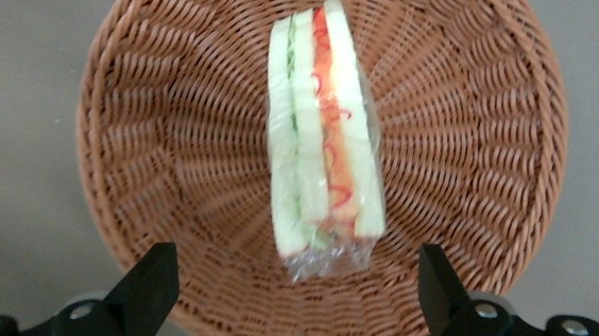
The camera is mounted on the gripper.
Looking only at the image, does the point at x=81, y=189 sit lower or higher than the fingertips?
Higher
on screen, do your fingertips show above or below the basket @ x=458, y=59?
Below
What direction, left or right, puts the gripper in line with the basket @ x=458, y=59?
Right
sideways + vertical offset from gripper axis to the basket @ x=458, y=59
9.9 cm to the right / 7.2 cm up
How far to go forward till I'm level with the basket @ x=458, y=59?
12.9 cm
